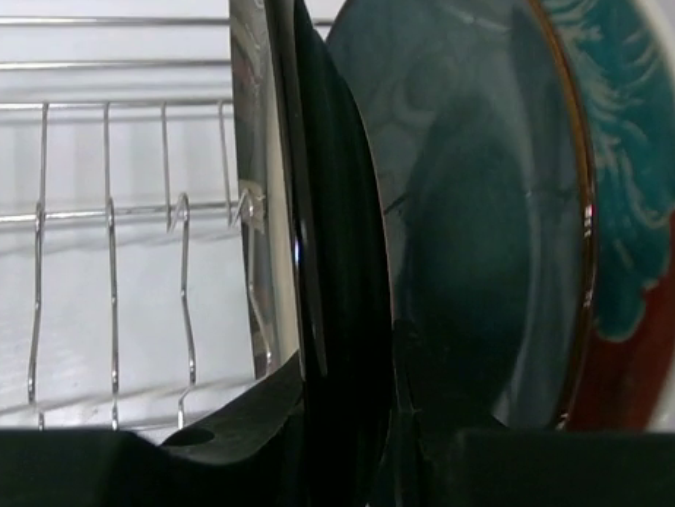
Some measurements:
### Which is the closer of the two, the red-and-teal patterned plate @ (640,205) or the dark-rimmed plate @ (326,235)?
the dark-rimmed plate

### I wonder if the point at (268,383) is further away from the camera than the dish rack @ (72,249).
no

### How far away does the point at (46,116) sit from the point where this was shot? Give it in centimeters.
33.4 cm

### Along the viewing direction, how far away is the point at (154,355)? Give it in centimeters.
30.7 cm

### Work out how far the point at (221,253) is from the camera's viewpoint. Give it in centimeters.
32.6 cm

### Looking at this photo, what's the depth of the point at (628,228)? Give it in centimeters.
13.8 cm

